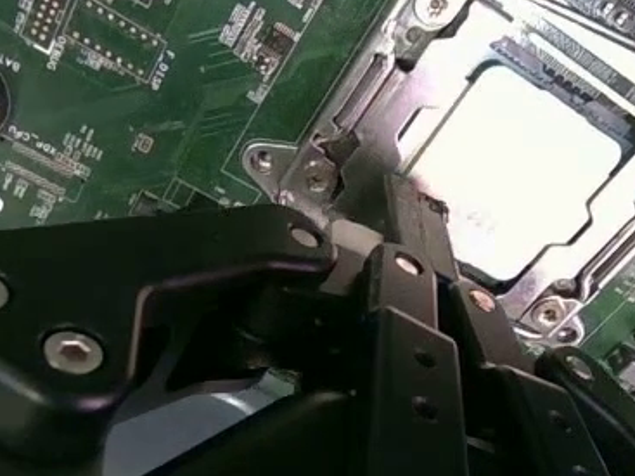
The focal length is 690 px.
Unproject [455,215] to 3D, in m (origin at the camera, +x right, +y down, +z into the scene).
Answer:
(0.033, -0.005, 0.162)

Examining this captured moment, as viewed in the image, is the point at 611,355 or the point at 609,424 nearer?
the point at 609,424

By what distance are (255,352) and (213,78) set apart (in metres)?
0.073

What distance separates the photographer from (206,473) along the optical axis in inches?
2.74

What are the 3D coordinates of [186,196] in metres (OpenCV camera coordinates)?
(-0.032, -0.010, 0.171)

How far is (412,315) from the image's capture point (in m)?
0.107

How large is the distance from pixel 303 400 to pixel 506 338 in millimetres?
46

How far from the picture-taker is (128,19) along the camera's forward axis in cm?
15.1

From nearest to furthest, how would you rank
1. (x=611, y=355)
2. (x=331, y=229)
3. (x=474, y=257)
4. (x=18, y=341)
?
(x=18, y=341) < (x=331, y=229) < (x=474, y=257) < (x=611, y=355)

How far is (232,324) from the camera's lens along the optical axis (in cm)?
10.7

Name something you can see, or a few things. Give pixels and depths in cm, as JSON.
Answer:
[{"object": "cpu", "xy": [521, 163], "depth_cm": 15.3}]

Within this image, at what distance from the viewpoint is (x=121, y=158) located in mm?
168

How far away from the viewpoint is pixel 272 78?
15.6cm

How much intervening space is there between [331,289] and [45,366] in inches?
2.16

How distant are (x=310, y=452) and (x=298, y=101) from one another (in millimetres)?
98

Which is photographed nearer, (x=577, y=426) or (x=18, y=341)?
(x=18, y=341)

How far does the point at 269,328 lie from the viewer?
10.9 cm

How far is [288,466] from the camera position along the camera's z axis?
7.5 cm
